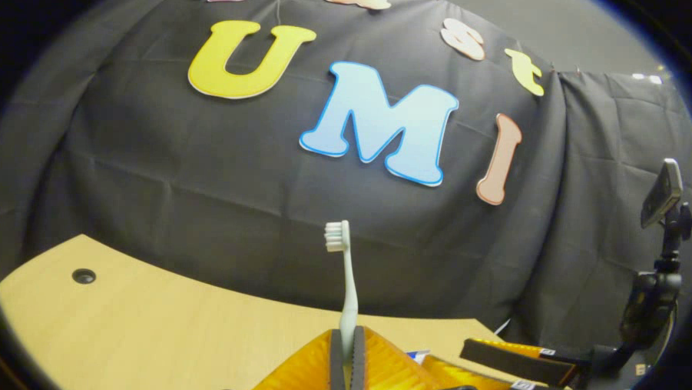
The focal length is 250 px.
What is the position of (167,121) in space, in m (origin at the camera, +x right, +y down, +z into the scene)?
(-0.499, -0.249, 0.532)

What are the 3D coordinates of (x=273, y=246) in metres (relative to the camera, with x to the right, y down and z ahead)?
(-0.195, 0.153, 0.620)

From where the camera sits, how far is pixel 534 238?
781 millimetres

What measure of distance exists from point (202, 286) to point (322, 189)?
41.2 centimetres

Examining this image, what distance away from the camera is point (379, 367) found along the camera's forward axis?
3.34 inches

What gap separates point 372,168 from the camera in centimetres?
66.6

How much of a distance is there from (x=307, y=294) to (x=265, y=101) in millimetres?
629

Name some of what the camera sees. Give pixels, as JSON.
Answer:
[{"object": "toothbrush", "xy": [346, 281]}]

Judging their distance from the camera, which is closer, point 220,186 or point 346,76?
point 220,186

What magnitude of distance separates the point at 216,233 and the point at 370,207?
42.4 cm

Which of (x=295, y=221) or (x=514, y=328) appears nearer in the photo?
(x=295, y=221)

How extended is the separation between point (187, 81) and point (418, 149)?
28.76 inches

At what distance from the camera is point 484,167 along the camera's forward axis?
0.721m

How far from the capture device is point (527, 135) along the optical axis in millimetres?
766

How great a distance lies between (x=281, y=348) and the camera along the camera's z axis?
34.8cm

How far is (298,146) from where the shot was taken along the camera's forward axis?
636mm

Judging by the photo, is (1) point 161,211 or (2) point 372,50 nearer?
(1) point 161,211

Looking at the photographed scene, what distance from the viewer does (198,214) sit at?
565 millimetres
